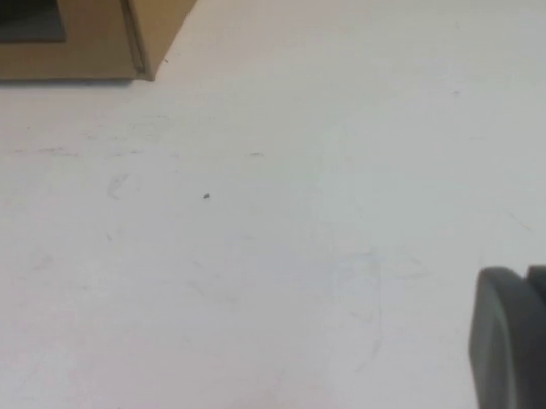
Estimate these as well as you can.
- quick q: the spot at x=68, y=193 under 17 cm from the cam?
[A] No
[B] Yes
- [A] No
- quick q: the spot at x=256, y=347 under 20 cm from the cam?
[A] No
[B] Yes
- [A] No
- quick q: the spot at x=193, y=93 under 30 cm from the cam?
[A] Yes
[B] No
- [B] No
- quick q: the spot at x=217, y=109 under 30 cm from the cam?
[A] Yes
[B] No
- [B] No
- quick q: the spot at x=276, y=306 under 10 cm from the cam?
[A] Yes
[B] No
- [B] No
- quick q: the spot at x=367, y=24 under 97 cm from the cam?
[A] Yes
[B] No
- [A] Yes
